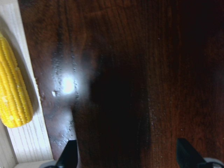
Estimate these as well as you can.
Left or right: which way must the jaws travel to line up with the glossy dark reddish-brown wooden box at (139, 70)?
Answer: Pretty sure it's right.
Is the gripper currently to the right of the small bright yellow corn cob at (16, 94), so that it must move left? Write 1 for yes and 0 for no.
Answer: 1
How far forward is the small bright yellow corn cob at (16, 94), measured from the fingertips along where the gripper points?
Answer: Looks like 10.7cm.
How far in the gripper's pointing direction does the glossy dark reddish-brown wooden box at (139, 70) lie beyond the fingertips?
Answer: 6.3cm more.
